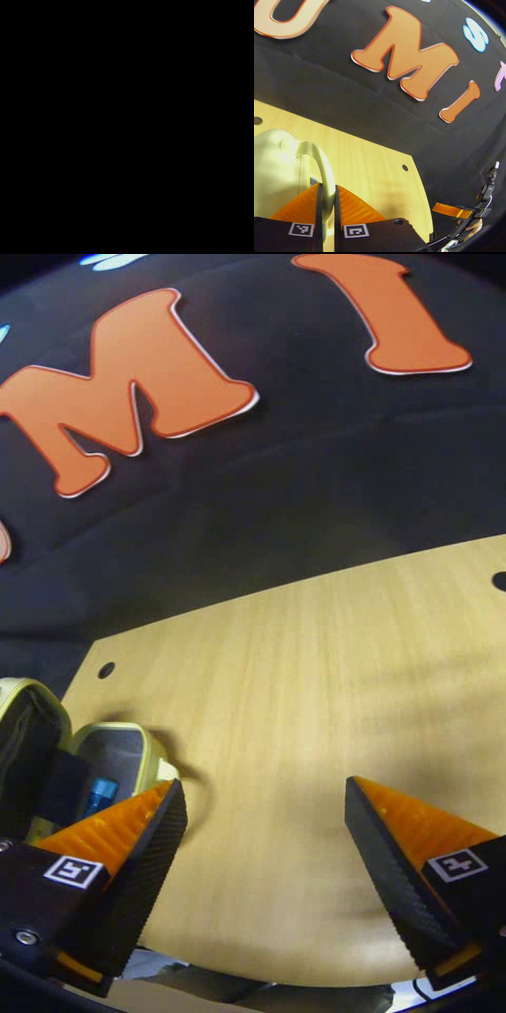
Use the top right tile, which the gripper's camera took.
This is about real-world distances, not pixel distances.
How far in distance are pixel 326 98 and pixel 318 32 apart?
32.0 cm

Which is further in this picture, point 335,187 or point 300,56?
point 300,56

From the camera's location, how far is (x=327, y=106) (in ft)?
1.918

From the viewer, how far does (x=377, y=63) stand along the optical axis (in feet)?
1.505

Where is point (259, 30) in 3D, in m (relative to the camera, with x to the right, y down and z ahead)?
(-0.378, -0.418, 0.247)

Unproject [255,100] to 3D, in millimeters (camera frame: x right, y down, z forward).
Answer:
(-582, -148, 462)

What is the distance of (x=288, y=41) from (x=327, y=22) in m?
0.165

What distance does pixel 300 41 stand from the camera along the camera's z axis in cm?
34.7

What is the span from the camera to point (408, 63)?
464 millimetres

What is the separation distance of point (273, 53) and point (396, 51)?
46.0 centimetres

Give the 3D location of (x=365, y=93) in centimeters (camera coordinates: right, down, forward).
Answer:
(-5.3, -15.0, 55.6)

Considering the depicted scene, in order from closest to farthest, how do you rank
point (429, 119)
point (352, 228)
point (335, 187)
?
point (352, 228) < point (335, 187) < point (429, 119)

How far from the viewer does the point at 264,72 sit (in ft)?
1.260

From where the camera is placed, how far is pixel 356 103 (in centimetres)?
58.9

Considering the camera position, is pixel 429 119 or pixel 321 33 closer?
pixel 321 33

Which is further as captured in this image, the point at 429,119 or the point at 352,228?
the point at 429,119

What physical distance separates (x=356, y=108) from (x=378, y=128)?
0.178m

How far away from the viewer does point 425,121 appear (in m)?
0.681

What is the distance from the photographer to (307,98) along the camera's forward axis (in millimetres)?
537

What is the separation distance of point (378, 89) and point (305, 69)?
30.4cm

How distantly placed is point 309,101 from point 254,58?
34.0 centimetres

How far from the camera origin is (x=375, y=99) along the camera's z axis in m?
0.584

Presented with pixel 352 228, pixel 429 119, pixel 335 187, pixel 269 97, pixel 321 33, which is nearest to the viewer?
pixel 352 228
